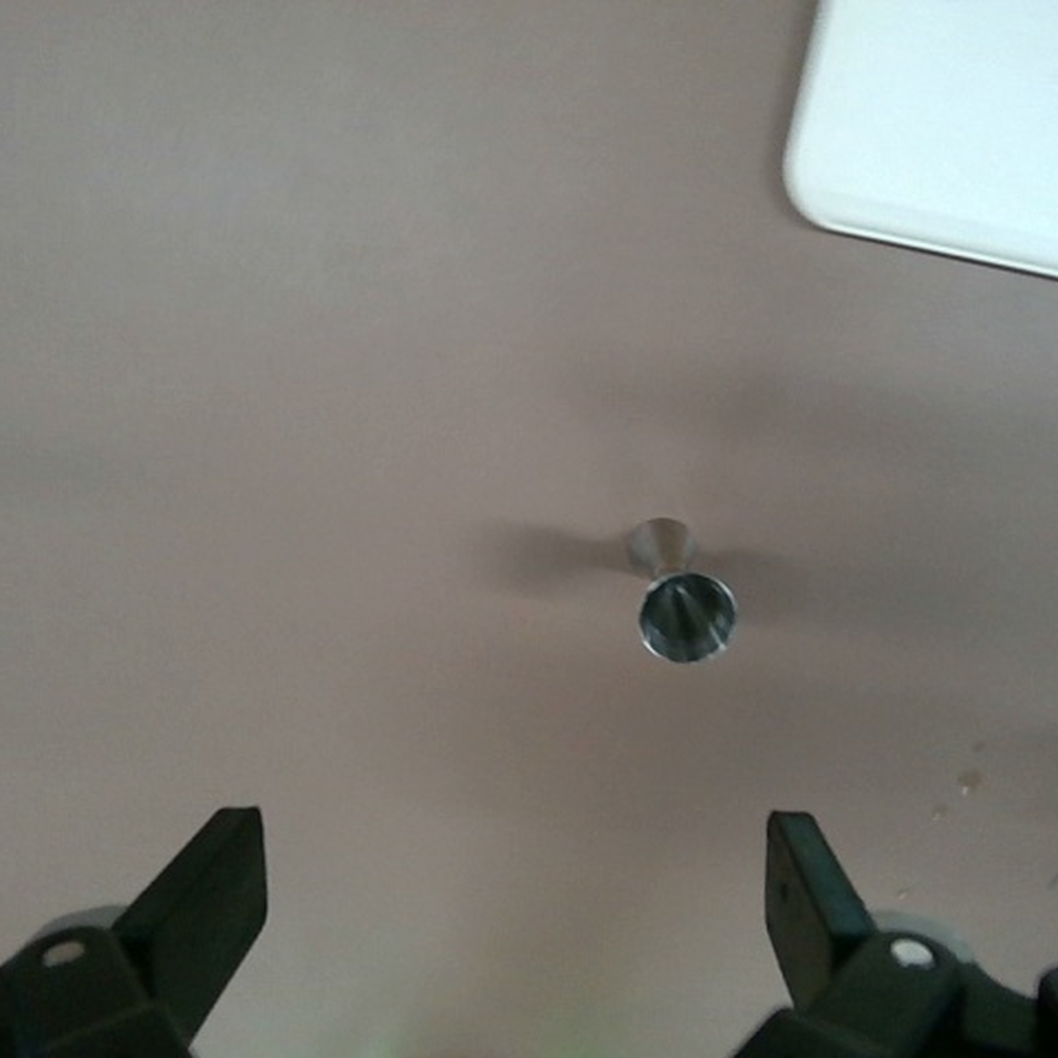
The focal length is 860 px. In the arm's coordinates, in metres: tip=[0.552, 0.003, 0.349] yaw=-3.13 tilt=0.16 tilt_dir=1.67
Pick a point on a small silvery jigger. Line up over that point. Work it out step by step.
Small silvery jigger: pixel (684, 600)
Where the gripper would land: (542, 495)
Error right in the image ≈ 0.069 m
Error up in the image ≈ -0.030 m
Image right, in the arm's axes = (cos(yaw), sin(yaw)) = (cos(-3.13), sin(-3.13)) = (-1.000, -0.012)
Image up, in the arm's axes = (-sin(yaw), cos(yaw)) = (0.012, -1.000)
Move = error right · image right + error up · image up = 0.069 · (-1.000, -0.012) + (-0.030) · (0.012, -1.000) = (-0.069, 0.029) m
Goal = tip + move = (0.552, 0.003) + (-0.069, 0.029) = (0.483, 0.032) m
Distance to move = √((-0.069)² + 0.029²) = 0.075 m
Lined up before moving (within 0.02 m)? 0.075 ≥ 0.02, so no
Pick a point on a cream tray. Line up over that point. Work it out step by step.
Cream tray: pixel (915, 177)
Where the gripper would land: (542, 495)
Error right in the image ≈ 0.206 m
Error up in the image ≈ 0.174 m
Image right, in the arm's axes = (cos(yaw), sin(yaw)) = (cos(-3.13), sin(-3.13)) = (-1.000, -0.012)
Image up, in the arm's axes = (-sin(yaw), cos(yaw)) = (0.012, -1.000)
Move = error right · image right + error up · image up = 0.206 · (-1.000, -0.012) + 0.174 · (0.012, -1.000) = (-0.204, -0.176) m
Goal = tip + move = (0.552, 0.003) + (-0.204, -0.176) = (0.348, -0.173) m
Distance to move = √((-0.204)² + (-0.176)²) = 0.269 m
Lined up before moving (within 0.02 m)? 0.269 ≥ 0.02, so no
